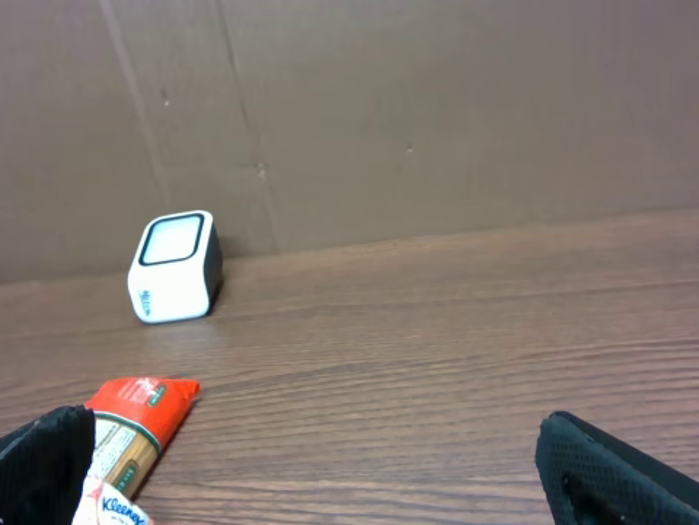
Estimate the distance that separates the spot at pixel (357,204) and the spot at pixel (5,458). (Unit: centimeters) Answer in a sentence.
The Euclidean distance from the spot at pixel (357,204) to the spot at pixel (5,458) measures 56.8 centimeters.
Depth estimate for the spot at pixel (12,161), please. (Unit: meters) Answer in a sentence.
The z-distance from the camera to the spot at pixel (12,161) is 0.643 meters.
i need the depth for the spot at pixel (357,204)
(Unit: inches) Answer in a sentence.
Seen from the camera, the spot at pixel (357,204) lies at a depth of 24.5 inches.
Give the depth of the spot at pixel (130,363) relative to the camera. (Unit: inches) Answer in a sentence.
The estimated depth of the spot at pixel (130,363) from the camera is 18.2 inches.
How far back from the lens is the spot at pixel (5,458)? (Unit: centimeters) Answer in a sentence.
Seen from the camera, the spot at pixel (5,458) lies at a depth of 6.7 centimeters.
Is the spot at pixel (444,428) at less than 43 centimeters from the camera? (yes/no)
yes
